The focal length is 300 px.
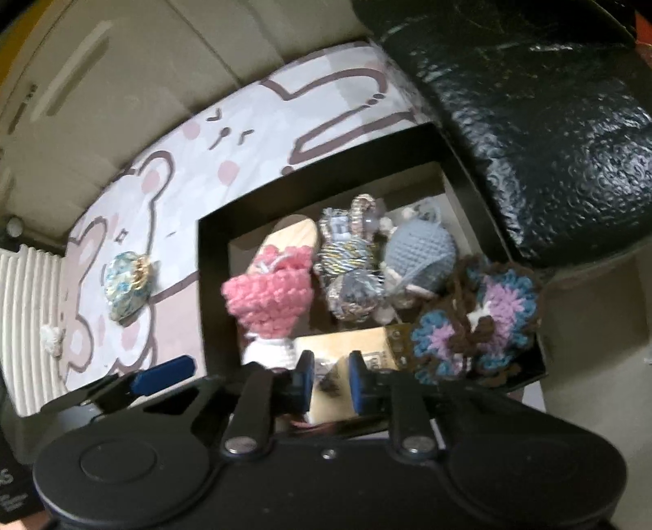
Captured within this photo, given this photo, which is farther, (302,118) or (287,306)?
(302,118)

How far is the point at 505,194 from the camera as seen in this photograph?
0.481 ft

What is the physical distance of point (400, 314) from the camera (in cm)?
19.0

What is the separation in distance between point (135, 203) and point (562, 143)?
510 mm

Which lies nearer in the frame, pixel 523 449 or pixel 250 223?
pixel 523 449

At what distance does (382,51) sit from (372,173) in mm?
141

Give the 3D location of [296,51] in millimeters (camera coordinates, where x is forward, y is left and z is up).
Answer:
(320, 48, 311)

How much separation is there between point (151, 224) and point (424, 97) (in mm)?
356

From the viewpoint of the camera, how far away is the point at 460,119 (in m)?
0.16

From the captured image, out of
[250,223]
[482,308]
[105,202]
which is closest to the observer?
[482,308]

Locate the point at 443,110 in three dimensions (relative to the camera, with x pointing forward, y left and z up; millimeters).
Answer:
(173, -76, 118)

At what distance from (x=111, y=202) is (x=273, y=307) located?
1.497 ft

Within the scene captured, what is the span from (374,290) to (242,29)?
1.175 feet

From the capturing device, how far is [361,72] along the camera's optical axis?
0.29m

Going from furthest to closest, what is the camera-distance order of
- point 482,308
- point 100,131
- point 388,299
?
point 100,131 → point 388,299 → point 482,308

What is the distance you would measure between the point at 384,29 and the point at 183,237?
308 millimetres

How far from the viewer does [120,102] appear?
0.30 meters

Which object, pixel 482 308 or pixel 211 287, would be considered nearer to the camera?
pixel 482 308

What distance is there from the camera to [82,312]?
0.39 metres

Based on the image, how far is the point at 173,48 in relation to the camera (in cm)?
25.9

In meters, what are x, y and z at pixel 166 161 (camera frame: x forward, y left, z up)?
(0.374, 0.243, 0.178)

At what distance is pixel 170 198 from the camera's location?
1.145 feet

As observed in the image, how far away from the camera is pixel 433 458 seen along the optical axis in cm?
5.1
